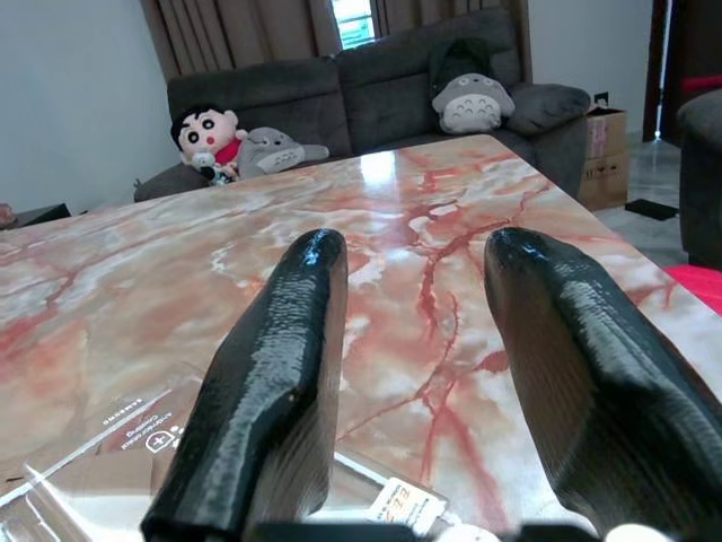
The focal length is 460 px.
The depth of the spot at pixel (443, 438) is 203 mm.
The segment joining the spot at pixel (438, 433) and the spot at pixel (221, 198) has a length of 563 mm.
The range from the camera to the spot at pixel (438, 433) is 207 mm.
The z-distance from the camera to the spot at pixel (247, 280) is 394 mm.
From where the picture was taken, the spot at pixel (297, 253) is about 82 mm away.
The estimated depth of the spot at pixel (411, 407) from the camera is 225 mm.
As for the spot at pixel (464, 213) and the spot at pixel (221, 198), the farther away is the spot at pixel (221, 198).
